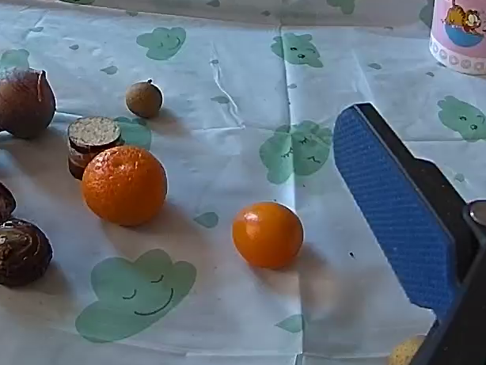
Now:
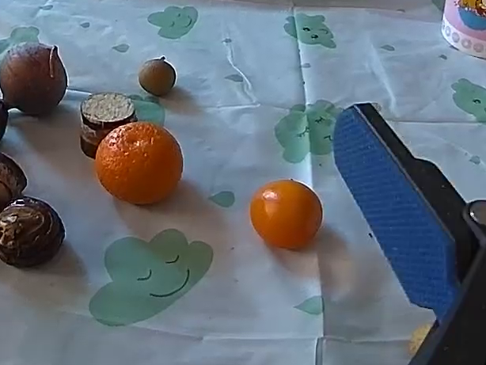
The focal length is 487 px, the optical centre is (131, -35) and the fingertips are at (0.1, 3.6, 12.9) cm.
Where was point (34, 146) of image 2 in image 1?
[23, 169]
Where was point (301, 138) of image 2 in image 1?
[285, 159]
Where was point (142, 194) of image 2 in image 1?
[127, 216]
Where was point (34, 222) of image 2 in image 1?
[22, 243]
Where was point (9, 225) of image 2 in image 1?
out of view
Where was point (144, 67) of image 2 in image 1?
[131, 90]
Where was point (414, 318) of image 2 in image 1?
[396, 334]
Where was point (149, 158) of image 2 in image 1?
[134, 182]
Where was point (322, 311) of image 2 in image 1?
[302, 329]
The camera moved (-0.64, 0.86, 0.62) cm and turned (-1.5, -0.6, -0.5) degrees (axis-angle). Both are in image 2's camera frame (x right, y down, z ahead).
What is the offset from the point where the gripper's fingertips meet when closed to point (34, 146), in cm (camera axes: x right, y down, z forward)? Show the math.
Same point in image 1: (23, 169)
Lens distortion: too large to triangulate
Depth by eye ≈ 28.3 cm
Right of the camera ≈ -6.0 cm
Down from the camera ≈ 11.2 cm
Offset = (right, down, depth) - fingertips = (-6.0, 11.2, 28.3) - (0.1, 3.6, 12.9) = (-6.1, 7.6, 15.4) cm
If I closed now, would that point be between the fingertips? no
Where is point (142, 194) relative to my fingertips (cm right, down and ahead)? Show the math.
Same point in image 1: (127, 216)
Lens distortion: too large to triangulate
Depth by eye ≈ 22.8 cm
Right of the camera ≈ 0.6 cm
Down from the camera ≈ 11.6 cm
Offset = (right, down, depth) - fingertips = (0.6, 11.6, 22.8) - (0.1, 3.6, 12.9) = (0.5, 8.0, 9.9) cm
If I closed now, would that point be between the fingertips? no
